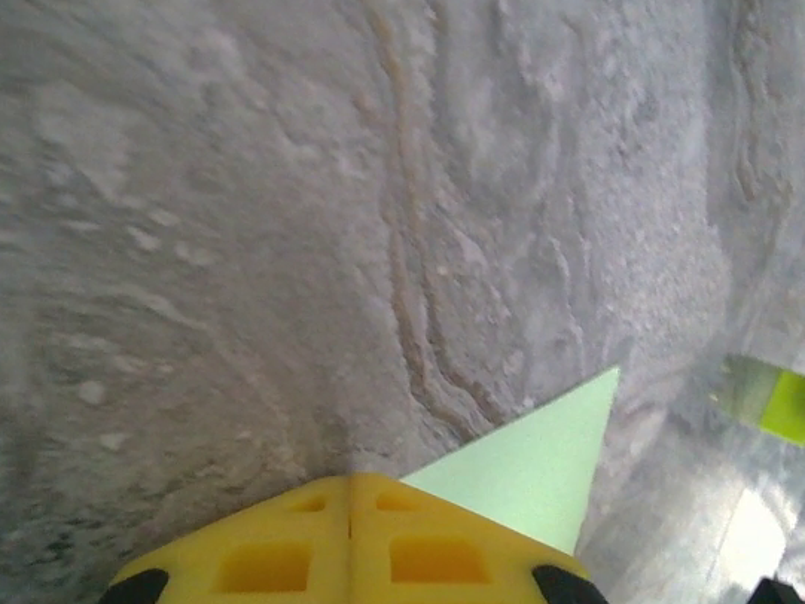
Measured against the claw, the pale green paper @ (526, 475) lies right.
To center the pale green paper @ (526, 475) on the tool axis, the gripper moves 42 mm to the right and 26 mm down.
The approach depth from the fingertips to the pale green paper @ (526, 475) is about 35 mm.
